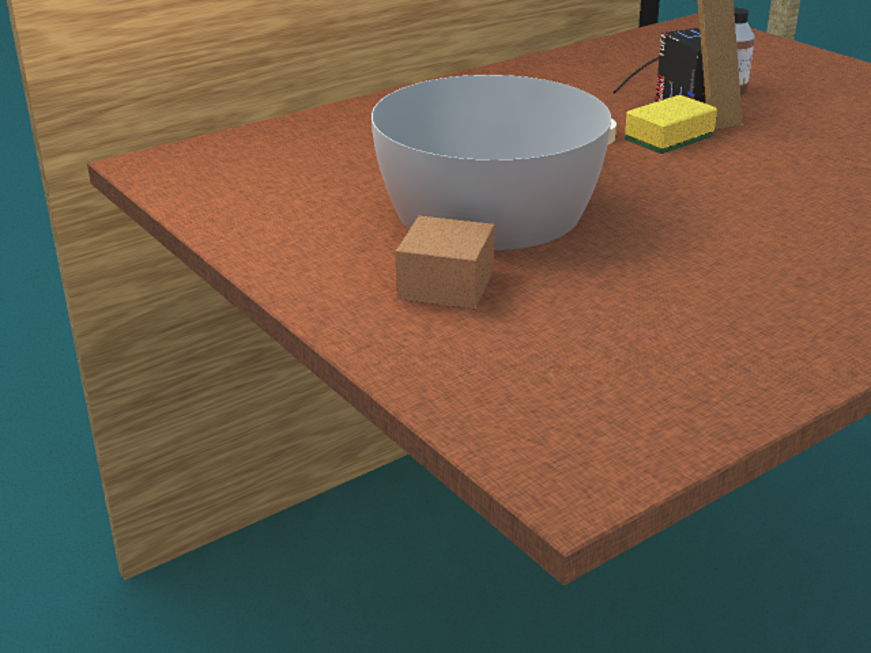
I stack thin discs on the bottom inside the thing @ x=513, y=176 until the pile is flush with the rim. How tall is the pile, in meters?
0.106m.
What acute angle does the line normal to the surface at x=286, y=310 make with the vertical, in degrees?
0°.
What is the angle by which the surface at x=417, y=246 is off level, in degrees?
2°.
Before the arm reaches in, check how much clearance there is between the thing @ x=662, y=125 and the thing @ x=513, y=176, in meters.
0.144m.
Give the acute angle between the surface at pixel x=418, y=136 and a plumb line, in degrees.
14°.
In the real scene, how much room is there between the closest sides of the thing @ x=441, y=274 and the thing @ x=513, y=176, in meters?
0.023m.
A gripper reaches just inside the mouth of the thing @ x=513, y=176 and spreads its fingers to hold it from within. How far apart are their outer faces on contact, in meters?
0.248m.
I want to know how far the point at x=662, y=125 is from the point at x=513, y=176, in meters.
0.343m.
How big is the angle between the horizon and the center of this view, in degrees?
31°.
